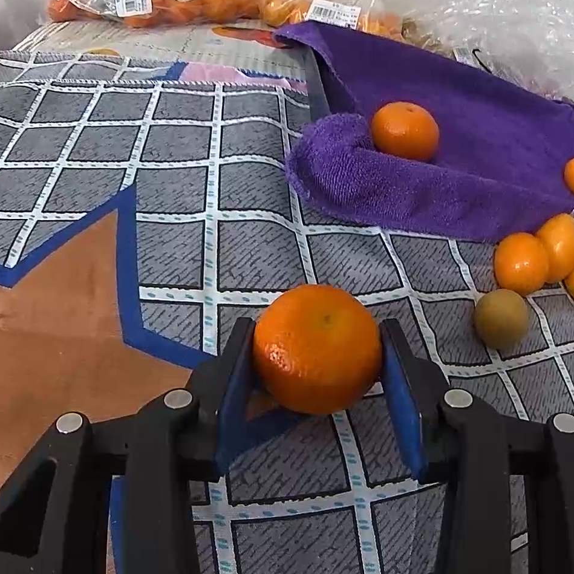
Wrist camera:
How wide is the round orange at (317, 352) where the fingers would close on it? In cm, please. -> 4 cm
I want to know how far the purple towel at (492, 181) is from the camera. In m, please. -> 0.18 m
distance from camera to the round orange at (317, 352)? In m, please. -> 0.10 m
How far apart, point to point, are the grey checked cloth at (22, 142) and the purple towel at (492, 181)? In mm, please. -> 262 mm
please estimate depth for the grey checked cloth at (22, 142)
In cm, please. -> 16 cm
